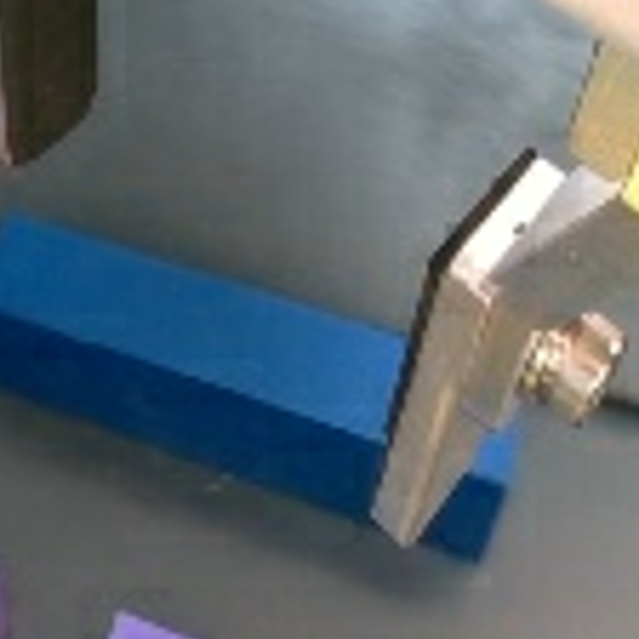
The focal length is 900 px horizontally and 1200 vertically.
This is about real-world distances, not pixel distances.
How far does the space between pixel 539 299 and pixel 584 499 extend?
24.3 cm

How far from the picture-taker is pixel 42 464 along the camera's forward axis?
32.6 centimetres

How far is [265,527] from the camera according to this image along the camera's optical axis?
32.4 cm

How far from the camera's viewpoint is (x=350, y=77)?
367 millimetres

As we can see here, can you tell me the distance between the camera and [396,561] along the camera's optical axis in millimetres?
322

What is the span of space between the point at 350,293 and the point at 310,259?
0.019m

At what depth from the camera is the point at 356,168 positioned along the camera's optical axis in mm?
367

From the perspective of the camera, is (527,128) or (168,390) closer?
(168,390)

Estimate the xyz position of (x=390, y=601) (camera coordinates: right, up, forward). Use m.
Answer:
(0.024, -0.074, 0.314)

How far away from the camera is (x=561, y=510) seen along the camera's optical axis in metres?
0.343

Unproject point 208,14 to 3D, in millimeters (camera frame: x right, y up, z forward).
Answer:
(-46, 92, 371)

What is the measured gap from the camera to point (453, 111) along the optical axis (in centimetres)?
36.4

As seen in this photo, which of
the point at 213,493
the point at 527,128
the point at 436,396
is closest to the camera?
the point at 436,396

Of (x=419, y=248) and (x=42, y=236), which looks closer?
(x=42, y=236)

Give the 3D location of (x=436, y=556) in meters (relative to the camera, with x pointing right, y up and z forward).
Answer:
(0.041, -0.064, 0.326)

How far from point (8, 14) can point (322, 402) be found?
0.558ft

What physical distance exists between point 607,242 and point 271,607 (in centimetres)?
21.9

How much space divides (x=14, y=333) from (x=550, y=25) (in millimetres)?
216

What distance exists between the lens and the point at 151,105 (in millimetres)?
373

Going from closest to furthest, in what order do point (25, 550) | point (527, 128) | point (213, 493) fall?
point (25, 550), point (213, 493), point (527, 128)

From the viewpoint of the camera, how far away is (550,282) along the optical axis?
11.6 centimetres

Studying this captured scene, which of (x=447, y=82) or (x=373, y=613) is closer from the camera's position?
(x=373, y=613)

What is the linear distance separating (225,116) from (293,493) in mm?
120
